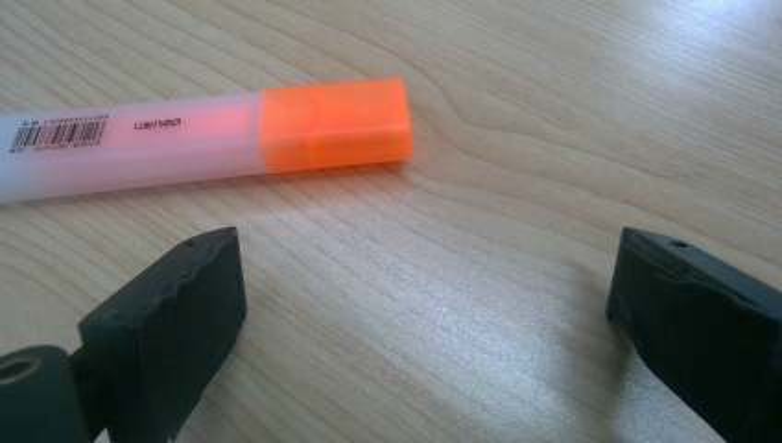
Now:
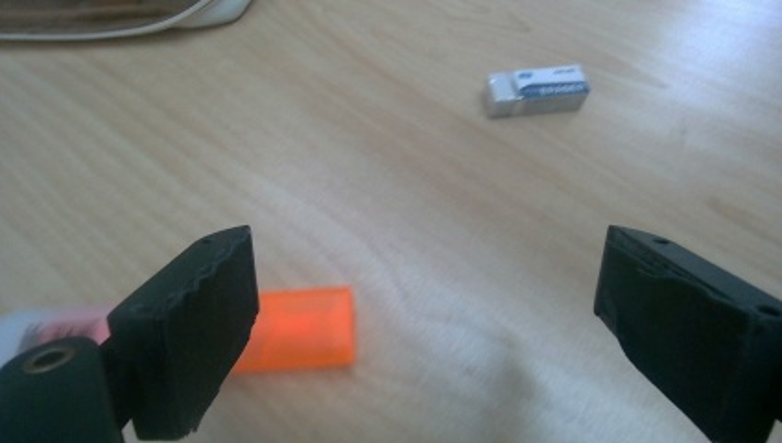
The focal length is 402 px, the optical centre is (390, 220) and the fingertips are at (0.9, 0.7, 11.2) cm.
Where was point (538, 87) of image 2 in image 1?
out of view
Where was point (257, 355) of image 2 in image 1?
[300, 146]
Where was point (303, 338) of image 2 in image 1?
[354, 124]
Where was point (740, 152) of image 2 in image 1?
out of view
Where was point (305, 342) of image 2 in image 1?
[356, 127]
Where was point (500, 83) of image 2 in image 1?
out of view
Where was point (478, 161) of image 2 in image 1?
out of view
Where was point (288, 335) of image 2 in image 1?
[336, 123]
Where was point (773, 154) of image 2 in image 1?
out of view
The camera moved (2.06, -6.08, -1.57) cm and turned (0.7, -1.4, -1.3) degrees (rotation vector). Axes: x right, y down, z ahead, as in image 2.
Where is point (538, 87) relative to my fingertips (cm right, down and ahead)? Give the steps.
Same point in image 1: out of view, so can't triangulate
Depth by eye ~ 17.6 cm
Right of the camera = (x - centre x) * depth / focal length = (538 - 390) * 17.6 / 402 = 6.5 cm
Down from the camera = (y - centre y) * depth / focal length = (87 - 220) * 17.6 / 402 = -5.8 cm
Offset = (right, down, depth) - fingertips = (6.5, -5.8, 17.6) - (0.9, 0.7, 11.2) = (5.6, -6.5, 6.4) cm
Would closing now pinch that exact spot? no
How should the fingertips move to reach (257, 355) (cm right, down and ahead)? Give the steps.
Same point in image 1: (300, 146)
Lens distortion: small
Corrected for the turn = (300, 146) rotated by (-0.7, 1.4, 1.3) degrees = (312, 150)
Parallax in y = 150 - 355 = -205 px
Pixels from centre = 150 - 220 = -70 px
Depth = (focal length * move down - pixels from centre * move ahead) / parallax = (402 * (-6.08) - (-70) * (-1.57)) / (-205) = (-2444.16 - 109.9) / (-205) = -2554.06 / (-205) = 12.5 cm
Right of the camera = (x - centre x) * depth / focal length = (257 - 390) * 12.5 / 402 = -4.1 cm
Down from the camera = (y - centre y) * depth / focal length = (355 - 220) * 12.5 / 402 = 4.2 cm
Offset = (right, down, depth) - fingertips = (-4.1, 4.2, 12.5) - (0.9, 0.7, 11.2) = (-5.0, 3.5, 1.3) cm
Would closing now pinch that exact spot? no
